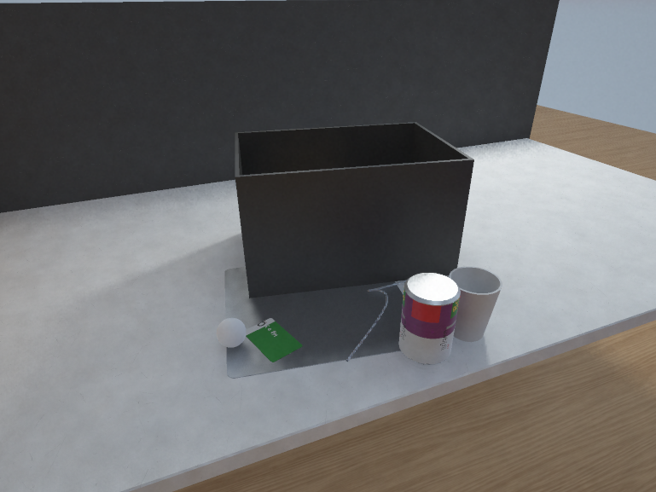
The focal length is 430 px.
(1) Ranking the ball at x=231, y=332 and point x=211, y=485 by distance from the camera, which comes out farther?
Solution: Point x=211, y=485.
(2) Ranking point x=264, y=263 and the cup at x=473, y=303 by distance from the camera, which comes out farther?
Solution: Point x=264, y=263.
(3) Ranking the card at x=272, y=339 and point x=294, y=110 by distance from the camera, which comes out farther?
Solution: Point x=294, y=110.
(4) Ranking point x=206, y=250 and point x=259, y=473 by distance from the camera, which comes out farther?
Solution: Point x=259, y=473.
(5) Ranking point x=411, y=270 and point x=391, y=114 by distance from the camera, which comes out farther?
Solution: Point x=391, y=114.
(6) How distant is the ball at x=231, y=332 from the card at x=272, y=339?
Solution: 6.7 centimetres.
